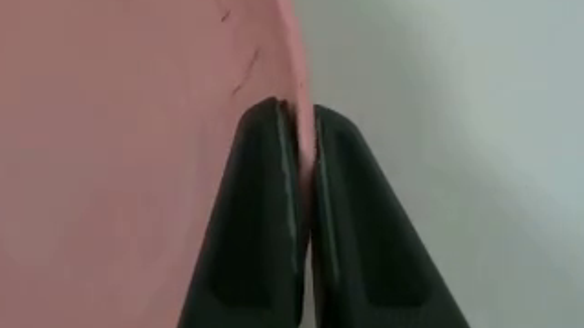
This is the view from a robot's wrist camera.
How far off is the pink plate at column 17, row 160 from the spot at pixel column 110, row 165, in cm?
3.5 centimetres.
What distance is the pink plate at column 17, row 160 from the camera at, in cm?
18.2 centimetres.
Give the 3D distance separating the spot at pixel column 160, row 292 and the spot at pixel column 70, row 209. I need it in cm.
3.9 centimetres.
Would you say the spot at pixel column 310, row 19 sits under 40 centimetres away from the camera? (Y/N)
Y.
Tell me the distance from the viewpoint to the spot at pixel column 77, row 193. I need it in cm.
17.4 centimetres.
camera to the spot at pixel column 70, row 209 distance pls
I need it in cm.
17.5 centimetres.
The spot at pixel column 110, row 165 is how far from the camera, in cm?
17.0 centimetres.
What is the Euclidean distance between the spot at pixel column 310, row 19 and the spot at pixel column 77, row 193, in cm?
8.5 centimetres.
